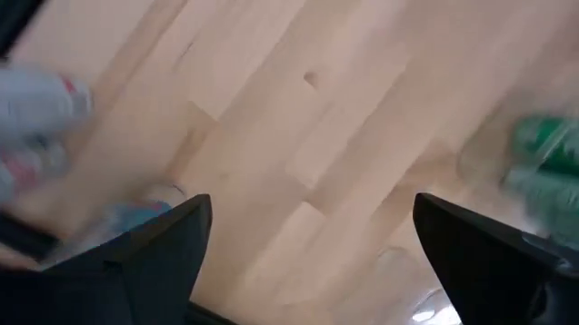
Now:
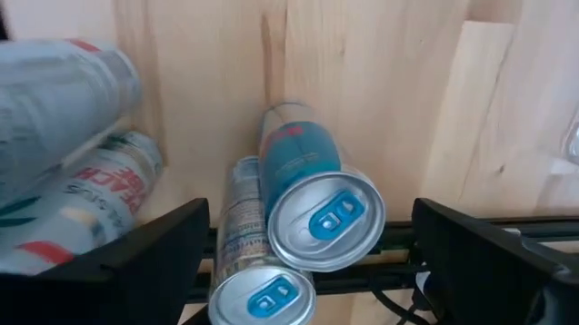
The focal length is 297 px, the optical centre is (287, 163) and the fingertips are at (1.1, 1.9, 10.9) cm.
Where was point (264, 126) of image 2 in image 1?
[148, 192]
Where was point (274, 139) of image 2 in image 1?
[145, 206]
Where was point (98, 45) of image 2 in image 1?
[77, 87]
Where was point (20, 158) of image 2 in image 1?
out of view
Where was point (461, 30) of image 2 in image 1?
[300, 205]
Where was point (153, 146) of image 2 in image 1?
[63, 157]
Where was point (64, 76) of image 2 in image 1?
[40, 102]
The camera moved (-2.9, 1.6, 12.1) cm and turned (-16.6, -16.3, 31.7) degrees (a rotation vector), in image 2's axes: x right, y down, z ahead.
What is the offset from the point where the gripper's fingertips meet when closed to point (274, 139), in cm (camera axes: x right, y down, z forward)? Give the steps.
Same point in image 1: (145, 206)
Lens distortion: small, but the shift is too small to rely on once the turn is undone
Depth ~ 17.9 cm
Right of the camera = (x - centre x) * depth / focal length = (274 - 287) * 17.9 / 297 = -0.8 cm
Down from the camera = (y - centre y) * depth / focal length = (139 - 163) * 17.9 / 297 = -1.4 cm
From the fingertips = (right, down, depth) - fingertips = (-0.8, -1.4, 17.9) - (1.1, 1.9, 10.9) = (-1.9, -3.3, 7.0) cm
Between the fingers? no
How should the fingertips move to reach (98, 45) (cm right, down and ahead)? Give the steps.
Same point in image 1: (77, 87)
Lens distortion: small
Corrected for the turn = (77, 87) rotated by (16.6, 16.3, -31.7) degrees = (145, 105)
Disparity in y = 105 - 45 = 60 px
Pixels from centre = 105 - 163 = -58 px
Depth = (focal length * move down - pixels from centre * move ahead) / disparity = (297 * 1.6 - (-58) * 12.1) / 60 = (475.2 - (-701.8)) / 60 = 1177 / 60 = 19.6 cm
Right of the camera ~ -12.6 cm
Down from the camera ~ -7.9 cm
From the fingertips = (right, down, depth) - fingertips = (-12.6, -7.9, 19.6) - (1.1, 1.9, 10.9) = (-13.7, -9.8, 8.7) cm
Between the fingers? no
